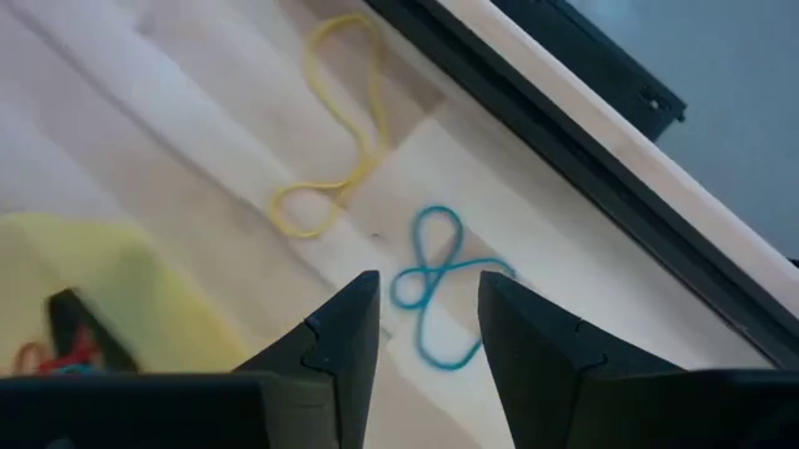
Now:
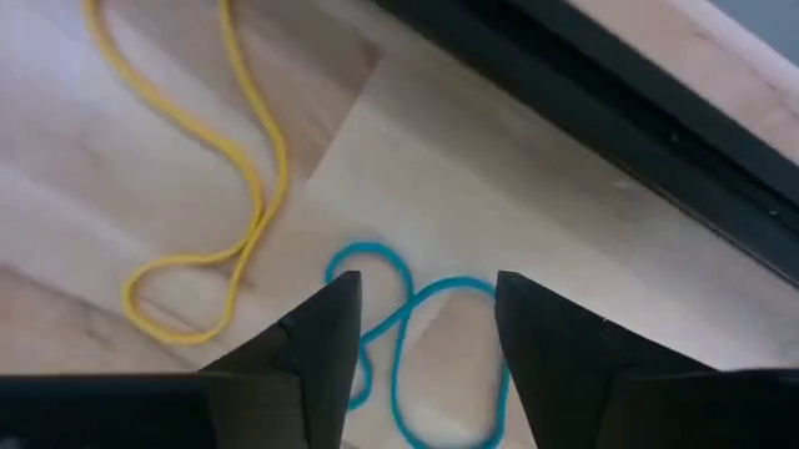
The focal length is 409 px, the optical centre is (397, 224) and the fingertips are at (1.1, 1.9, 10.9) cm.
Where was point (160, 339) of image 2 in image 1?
[281, 232]
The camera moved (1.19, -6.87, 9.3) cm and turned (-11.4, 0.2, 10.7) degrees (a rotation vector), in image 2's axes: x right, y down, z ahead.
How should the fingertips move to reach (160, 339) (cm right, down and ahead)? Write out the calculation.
Match in image 1: (281, 232)
Lens distortion: small
Corrected for the turn = (281, 232) rotated by (11.4, -0.2, -10.7) degrees = (274, 172)
Shift in y = 172 - 339 = -167 px
Pixels from centre = 172 - 224 = -52 px
Depth = (focal length * move down - pixels from centre * move ahead) / shift = (409 * (-6.87) - (-52) * 9.3) / (-167) = (-2809.83 - (-483.6)) / (-167) = -2326.23 / (-167) = 13.9 cm
Right of the camera = (x - centre x) * depth / focal length = (160 - 397) * 13.9 / 409 = -8.1 cm
Down from the camera = (y - centre y) * depth / focal length = (339 - 224) * 13.9 / 409 = 3.9 cm
Offset = (right, down, depth) - fingertips = (-8.1, 3.9, 13.9) - (1.1, 1.9, 10.9) = (-9.2, 2.0, 3.0) cm
Is that point where the fingertips would close? no
